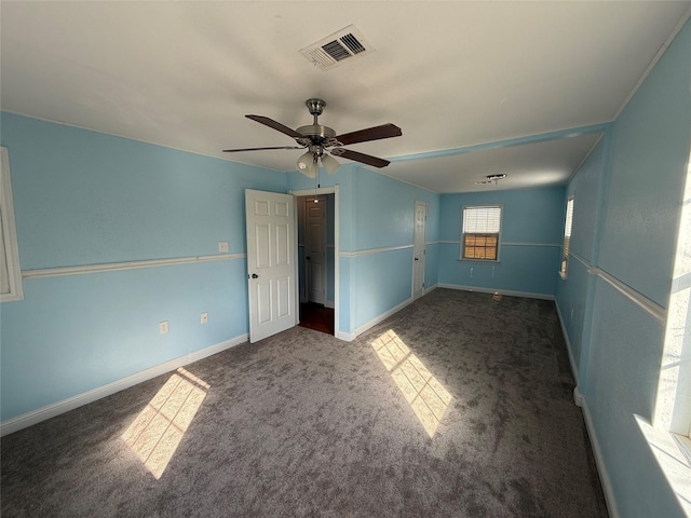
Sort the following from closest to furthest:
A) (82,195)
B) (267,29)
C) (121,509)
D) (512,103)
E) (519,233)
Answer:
(267,29) → (121,509) → (512,103) → (82,195) → (519,233)

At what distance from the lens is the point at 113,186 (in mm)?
2428

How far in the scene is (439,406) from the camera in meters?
2.32

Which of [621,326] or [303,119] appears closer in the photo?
[621,326]

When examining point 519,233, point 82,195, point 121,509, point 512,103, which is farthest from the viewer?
point 519,233

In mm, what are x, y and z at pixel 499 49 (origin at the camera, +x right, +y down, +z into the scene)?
(737, -1006, 1300)

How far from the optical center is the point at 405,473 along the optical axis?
5.51ft

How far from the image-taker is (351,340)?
3613 millimetres

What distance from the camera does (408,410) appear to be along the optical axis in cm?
226

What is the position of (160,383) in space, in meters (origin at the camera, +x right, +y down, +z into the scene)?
(-1.81, 1.22, 2.65)

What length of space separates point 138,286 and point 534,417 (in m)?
3.69

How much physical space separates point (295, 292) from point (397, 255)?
6.12ft

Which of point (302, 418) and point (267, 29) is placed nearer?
point (267, 29)

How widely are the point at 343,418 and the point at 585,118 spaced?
301 centimetres

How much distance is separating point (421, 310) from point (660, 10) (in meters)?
4.32

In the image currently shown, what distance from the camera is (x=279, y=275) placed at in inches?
150

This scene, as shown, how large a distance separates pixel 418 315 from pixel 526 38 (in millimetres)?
3960

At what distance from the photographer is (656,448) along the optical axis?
1011 millimetres

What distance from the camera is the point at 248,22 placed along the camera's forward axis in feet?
3.71

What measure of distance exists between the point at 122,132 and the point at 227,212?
3.93ft

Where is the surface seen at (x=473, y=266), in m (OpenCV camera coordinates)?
(2.98, 0.16, 6.33)

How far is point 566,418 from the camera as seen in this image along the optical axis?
2158 millimetres

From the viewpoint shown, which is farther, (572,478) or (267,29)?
(572,478)
